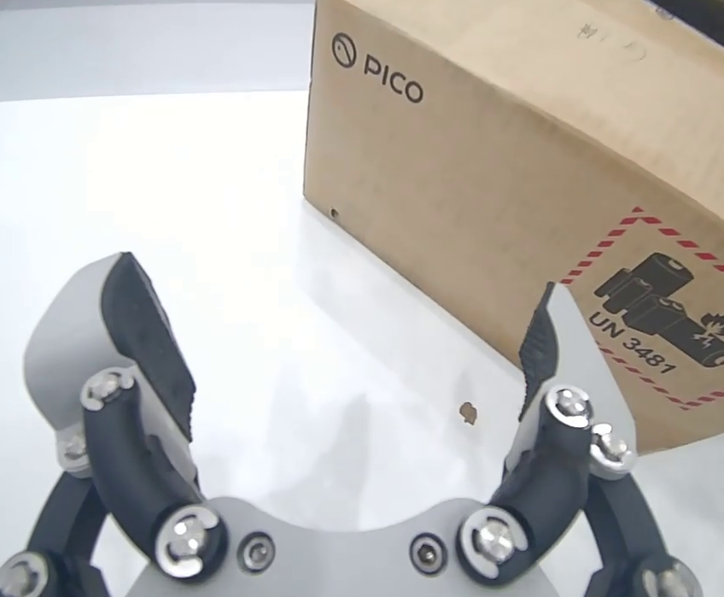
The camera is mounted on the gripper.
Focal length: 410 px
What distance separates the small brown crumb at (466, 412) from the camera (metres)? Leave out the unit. 0.271
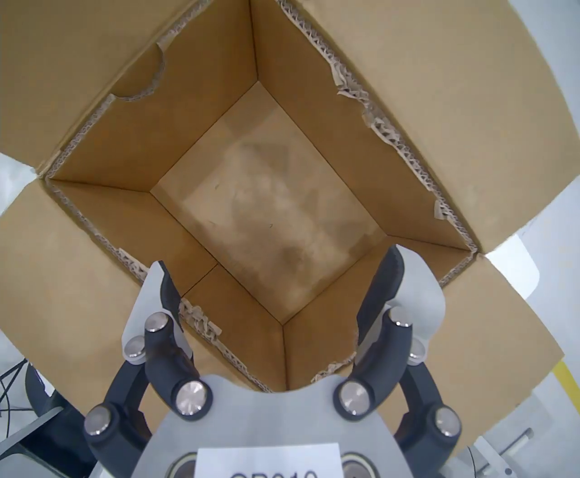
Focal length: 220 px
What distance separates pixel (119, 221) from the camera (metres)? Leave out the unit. 0.212
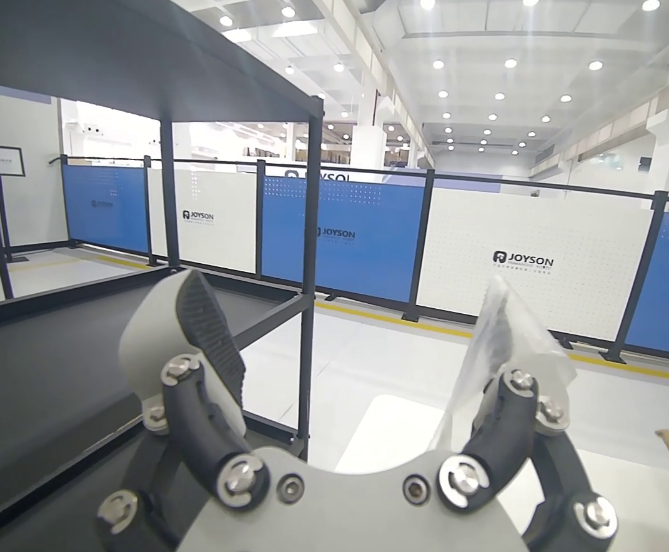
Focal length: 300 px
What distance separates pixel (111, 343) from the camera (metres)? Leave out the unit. 0.368
